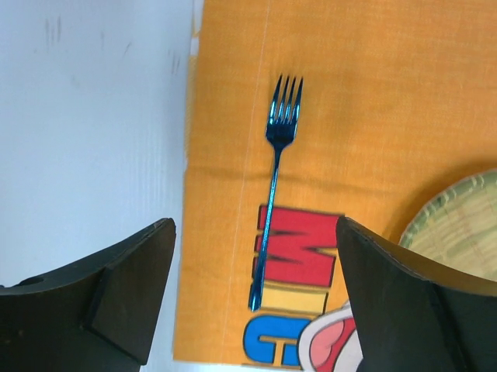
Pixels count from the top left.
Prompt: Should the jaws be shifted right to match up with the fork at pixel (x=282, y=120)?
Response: Yes.

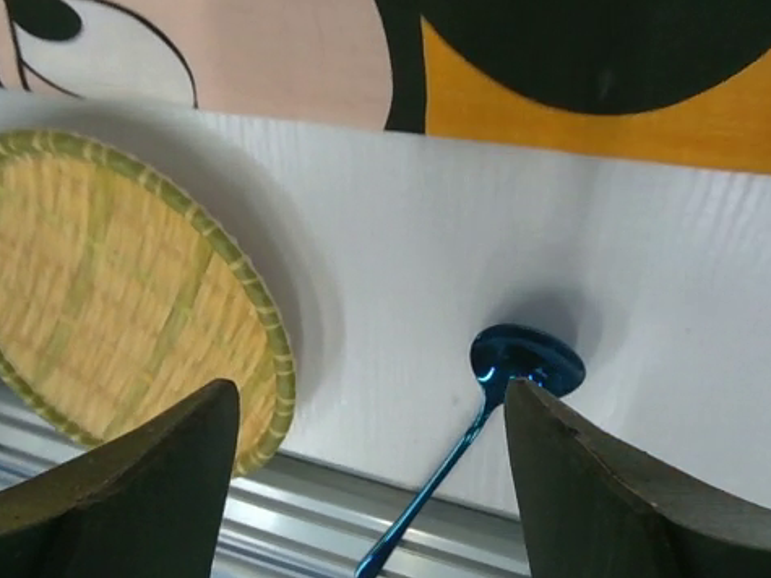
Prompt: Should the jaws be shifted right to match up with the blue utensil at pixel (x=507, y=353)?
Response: Yes.

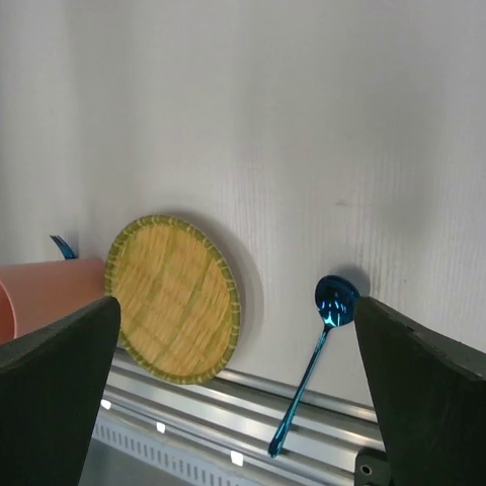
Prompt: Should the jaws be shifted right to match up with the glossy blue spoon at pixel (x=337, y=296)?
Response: Yes.

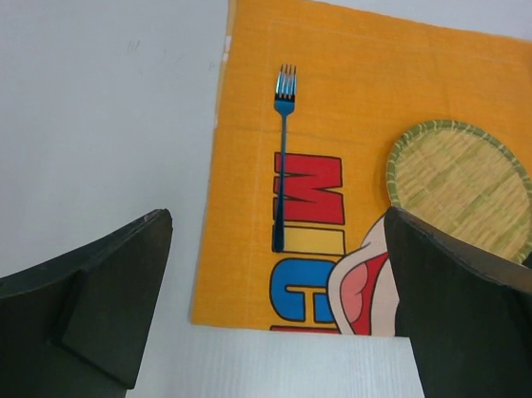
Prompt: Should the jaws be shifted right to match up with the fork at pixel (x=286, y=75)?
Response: Yes.

